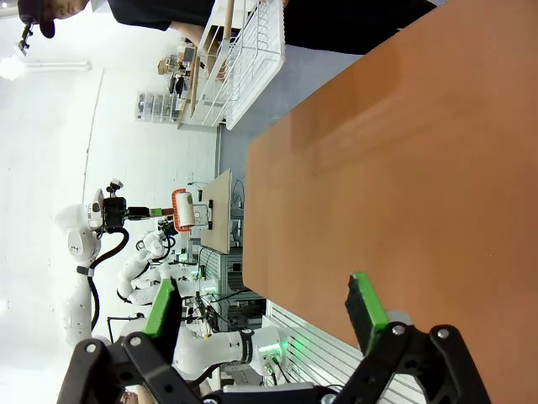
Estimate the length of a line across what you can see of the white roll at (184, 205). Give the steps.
Physical size ~ 10.5 cm
Opposite edges: (183, 193), (186, 227)
Size in pixels = sqrt((186 - 183)**2 + (227 - 193)**2) = 34 px
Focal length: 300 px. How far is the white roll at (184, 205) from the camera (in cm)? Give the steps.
Depth = focal length * physical size / size in pixels = 300 * 10.5 / 34 = 92.6 cm
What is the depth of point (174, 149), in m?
3.392
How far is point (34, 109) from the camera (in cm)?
267.9
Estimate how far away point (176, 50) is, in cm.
310.8
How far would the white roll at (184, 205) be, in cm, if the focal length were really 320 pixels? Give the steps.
Depth = focal length * physical size / size in pixels = 320 * 10.5 / 34 = 98.8 cm
